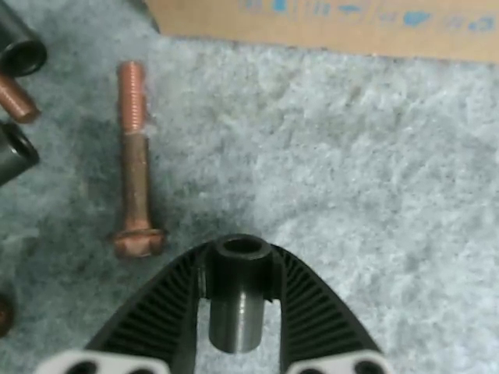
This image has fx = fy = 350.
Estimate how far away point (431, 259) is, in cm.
13.3
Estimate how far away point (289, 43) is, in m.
0.138
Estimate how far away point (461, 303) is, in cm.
13.1
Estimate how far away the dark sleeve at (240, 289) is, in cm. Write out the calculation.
Actual size ≈ 3.6 cm
Opposite edges: (240, 234), (240, 352)
Size in the image = 352 - 234 = 118 px
Depth = focal length * actual size / size in the image = 350 * 3.6 / 118 = 10.7 cm
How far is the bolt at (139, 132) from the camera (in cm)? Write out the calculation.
Actual size ≈ 7.3 cm
Opposite edges: (139, 62), (139, 256)
Size in the image = 256 - 62 = 194 px
Depth = focal length * actual size / size in the image = 350 * 7.3 / 194 = 13.2 cm
